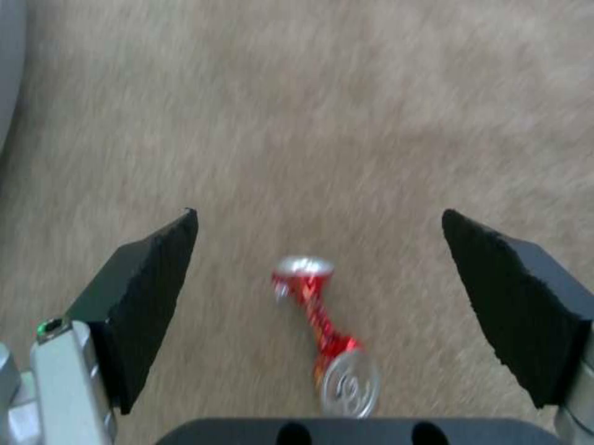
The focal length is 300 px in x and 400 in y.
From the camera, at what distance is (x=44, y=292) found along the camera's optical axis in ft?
0.851

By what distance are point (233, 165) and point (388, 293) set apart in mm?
185

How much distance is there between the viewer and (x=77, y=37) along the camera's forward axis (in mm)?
347

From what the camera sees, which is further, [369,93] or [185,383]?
[369,93]

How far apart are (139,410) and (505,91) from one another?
1.601ft

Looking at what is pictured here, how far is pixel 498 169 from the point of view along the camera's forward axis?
347mm

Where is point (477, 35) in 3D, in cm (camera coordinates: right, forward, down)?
(25.1, 41.5, -19.7)

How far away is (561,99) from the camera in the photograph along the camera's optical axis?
391 millimetres

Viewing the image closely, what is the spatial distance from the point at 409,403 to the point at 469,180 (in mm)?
199

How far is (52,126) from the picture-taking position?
1.014ft

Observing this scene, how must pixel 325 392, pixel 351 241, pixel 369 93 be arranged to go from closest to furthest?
pixel 325 392 < pixel 351 241 < pixel 369 93

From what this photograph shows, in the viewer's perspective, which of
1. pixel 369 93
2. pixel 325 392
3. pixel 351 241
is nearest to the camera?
pixel 325 392

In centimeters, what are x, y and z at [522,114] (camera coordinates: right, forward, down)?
(28.4, 37.6, -10.3)

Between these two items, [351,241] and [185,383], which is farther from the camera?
[351,241]

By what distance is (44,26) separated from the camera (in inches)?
13.69

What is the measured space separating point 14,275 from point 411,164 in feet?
1.293

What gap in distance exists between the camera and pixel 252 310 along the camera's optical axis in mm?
272

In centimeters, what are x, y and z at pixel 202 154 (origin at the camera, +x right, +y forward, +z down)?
(-10.1, 31.6, -5.4)

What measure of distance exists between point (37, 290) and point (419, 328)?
0.345 meters

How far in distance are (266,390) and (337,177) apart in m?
0.174

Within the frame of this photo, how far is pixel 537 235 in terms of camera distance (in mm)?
324

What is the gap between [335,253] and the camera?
0.296 meters

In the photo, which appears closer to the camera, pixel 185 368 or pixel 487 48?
pixel 185 368
